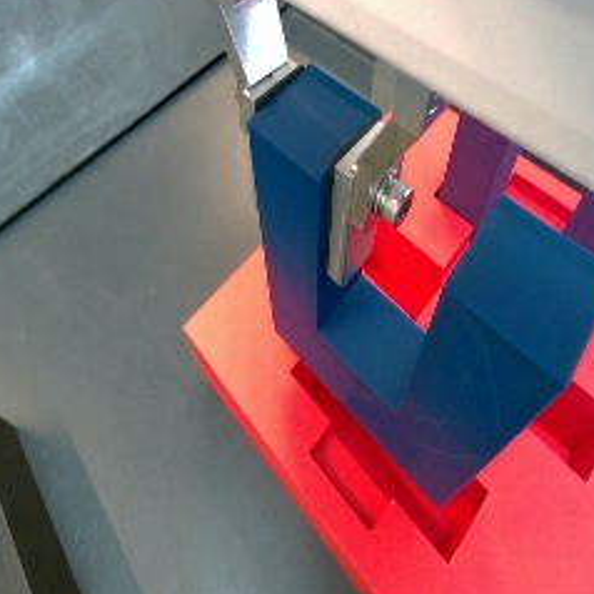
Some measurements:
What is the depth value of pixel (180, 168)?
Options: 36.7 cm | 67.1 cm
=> 36.7 cm
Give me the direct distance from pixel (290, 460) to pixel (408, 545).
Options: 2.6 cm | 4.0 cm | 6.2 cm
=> 6.2 cm
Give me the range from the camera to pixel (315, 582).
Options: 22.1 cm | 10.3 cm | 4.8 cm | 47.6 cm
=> 22.1 cm
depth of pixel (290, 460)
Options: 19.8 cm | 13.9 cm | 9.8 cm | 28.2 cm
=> 19.8 cm
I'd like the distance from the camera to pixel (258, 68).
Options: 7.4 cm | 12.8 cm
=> 12.8 cm
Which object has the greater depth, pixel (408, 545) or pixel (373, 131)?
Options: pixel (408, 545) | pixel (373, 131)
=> pixel (408, 545)
